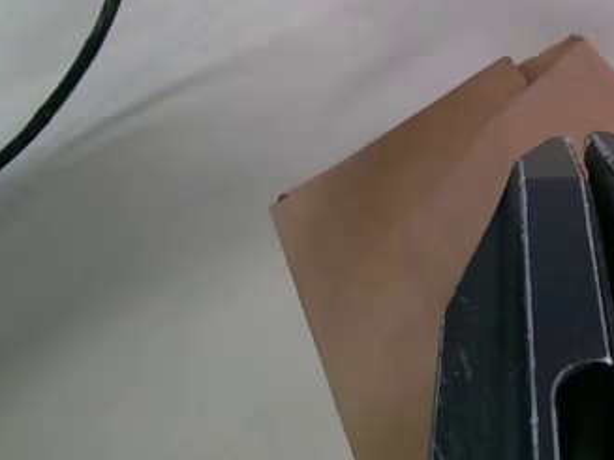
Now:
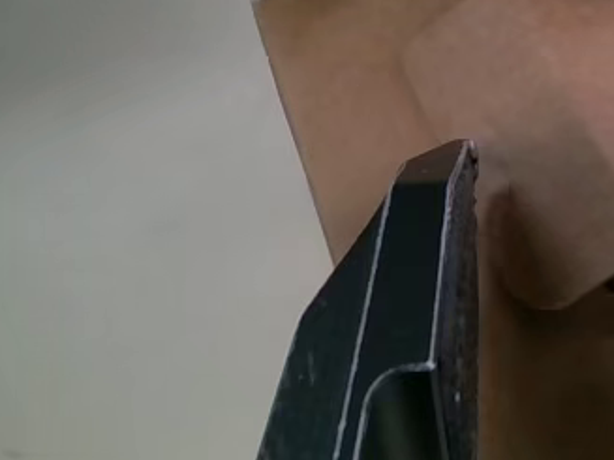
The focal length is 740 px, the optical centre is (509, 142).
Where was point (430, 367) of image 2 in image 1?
on the gripper
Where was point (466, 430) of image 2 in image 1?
on the gripper
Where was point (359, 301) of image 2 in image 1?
on the gripper
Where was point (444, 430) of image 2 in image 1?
on the gripper
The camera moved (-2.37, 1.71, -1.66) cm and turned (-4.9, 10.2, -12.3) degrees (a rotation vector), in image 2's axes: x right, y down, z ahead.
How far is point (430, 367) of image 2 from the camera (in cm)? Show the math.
In image 1: it moves with the camera, so can't triangulate
Estimated depth ≈ 6.0 cm
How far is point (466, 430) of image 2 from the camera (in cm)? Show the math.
In image 1: it moves with the camera, so can't triangulate
Estimated depth ≈ 7.0 cm
